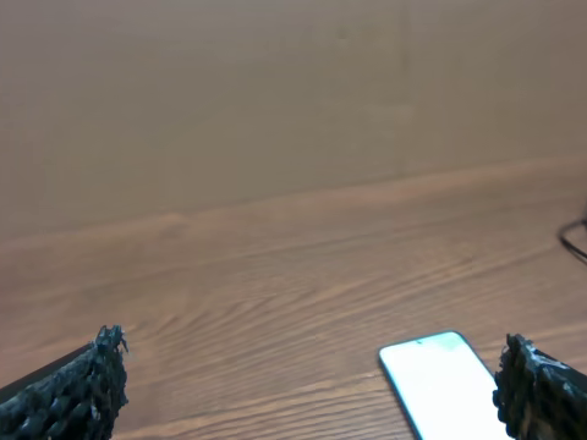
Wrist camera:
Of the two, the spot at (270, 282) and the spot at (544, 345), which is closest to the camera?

the spot at (544, 345)

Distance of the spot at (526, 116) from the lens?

66.6 centimeters

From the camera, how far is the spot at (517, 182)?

60.7 centimeters

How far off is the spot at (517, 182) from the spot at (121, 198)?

61.2 centimeters

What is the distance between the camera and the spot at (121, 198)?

60.9 centimeters

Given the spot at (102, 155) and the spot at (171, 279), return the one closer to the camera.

the spot at (171, 279)

